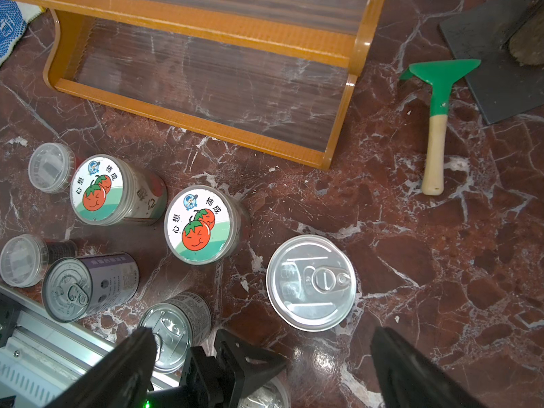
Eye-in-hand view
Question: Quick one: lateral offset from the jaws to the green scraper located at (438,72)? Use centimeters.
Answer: right 20.5 centimeters

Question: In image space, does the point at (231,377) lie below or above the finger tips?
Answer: below

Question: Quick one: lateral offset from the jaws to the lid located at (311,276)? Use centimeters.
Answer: right 4.2 centimeters

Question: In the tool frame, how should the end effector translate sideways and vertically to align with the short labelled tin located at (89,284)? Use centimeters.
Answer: left 21.3 centimeters, then down 11.8 centimeters

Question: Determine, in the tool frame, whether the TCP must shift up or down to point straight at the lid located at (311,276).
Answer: down

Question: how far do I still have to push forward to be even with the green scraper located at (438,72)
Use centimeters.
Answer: 24.4 centimeters

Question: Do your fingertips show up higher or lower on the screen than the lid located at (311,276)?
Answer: lower

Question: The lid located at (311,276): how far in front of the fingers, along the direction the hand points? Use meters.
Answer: 0.090 meters

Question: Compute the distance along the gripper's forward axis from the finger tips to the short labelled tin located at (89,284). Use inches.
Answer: 5.8 inches

